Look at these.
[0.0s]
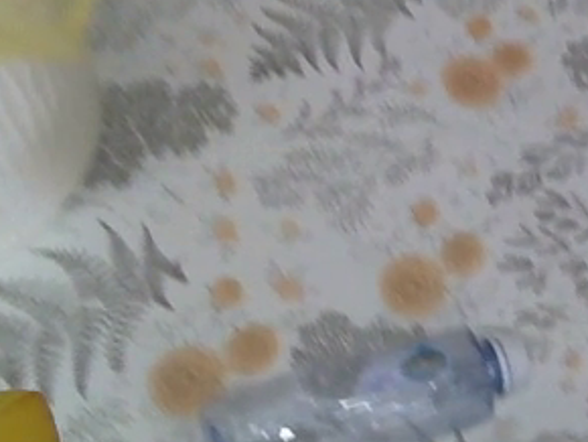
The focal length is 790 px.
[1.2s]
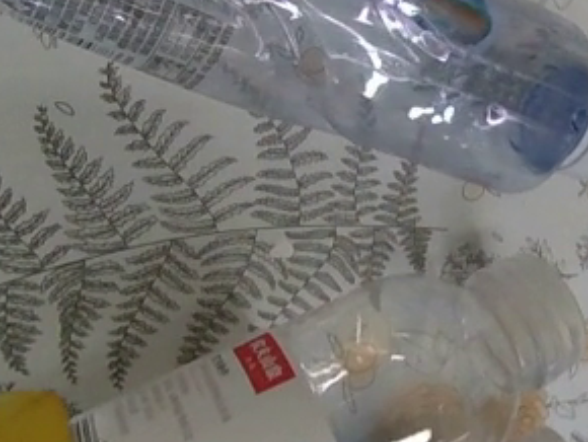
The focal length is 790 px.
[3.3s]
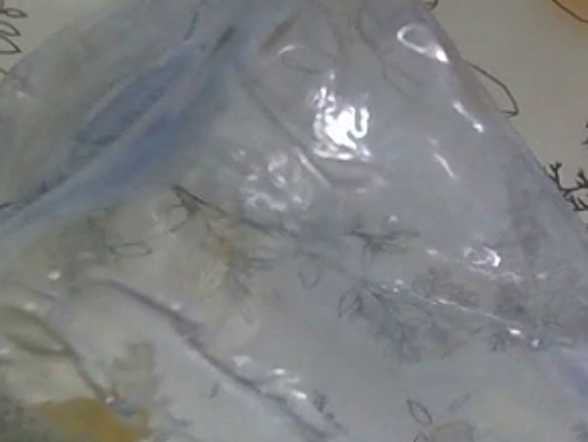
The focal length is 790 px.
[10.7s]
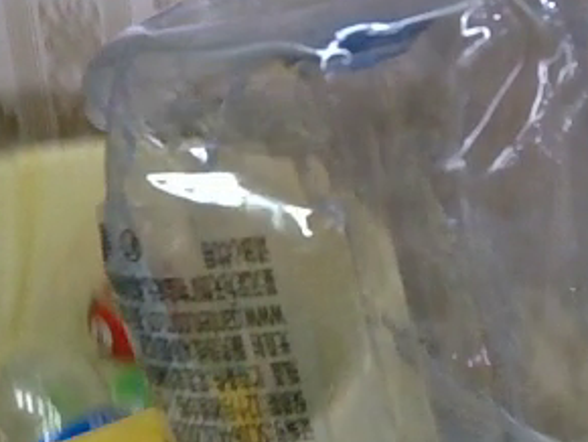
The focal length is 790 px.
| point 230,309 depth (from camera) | 7.0 centimeters. |
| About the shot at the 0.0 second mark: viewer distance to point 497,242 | 52.3 centimeters. |
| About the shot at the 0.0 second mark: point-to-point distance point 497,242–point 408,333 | 8.9 centimeters. |
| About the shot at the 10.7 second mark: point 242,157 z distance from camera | 7.2 centimeters. |
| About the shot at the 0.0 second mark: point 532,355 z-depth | 48.9 centimeters. |
